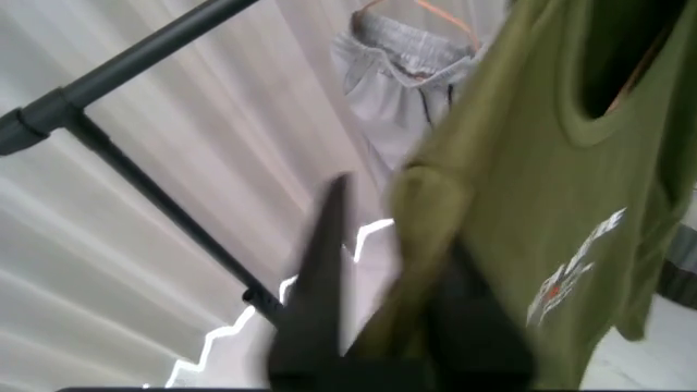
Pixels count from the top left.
Relative to the camera, the spot at pixel (x=207, y=103) sits at a depth of 97.5 cm.
Relative to the camera, the spot at pixel (x=111, y=213) sits at a depth of 102.5 cm.
The camera sees the spot at pixel (x=368, y=118) at a depth of 55.9 cm.
Going straight from the spot at pixel (x=368, y=118) to the spot at pixel (x=111, y=213) covers 87.9 cm.
Measured from the camera, the farther of the spot at pixel (x=147, y=234) and the spot at pixel (x=68, y=172) is the spot at pixel (x=147, y=234).
The depth at the spot at pixel (x=215, y=163) is 108.5 cm.
